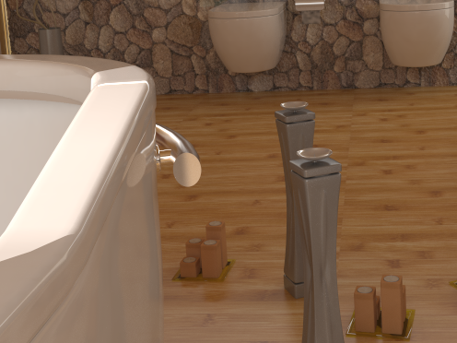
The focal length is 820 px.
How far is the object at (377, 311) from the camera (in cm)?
185.3
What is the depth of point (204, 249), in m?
2.131
